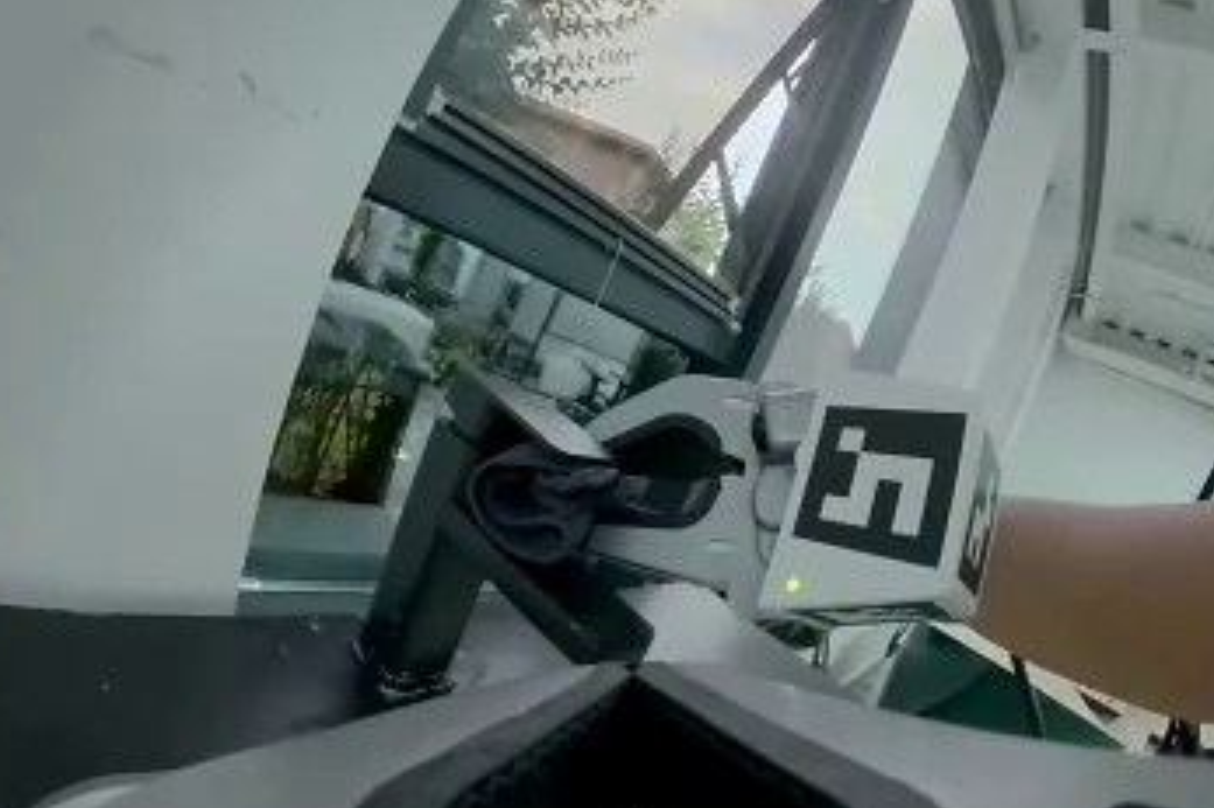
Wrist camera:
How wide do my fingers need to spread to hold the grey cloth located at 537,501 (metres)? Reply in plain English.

Looks like 0.061 meters.

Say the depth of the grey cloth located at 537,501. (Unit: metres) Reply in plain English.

About 0.232 meters.

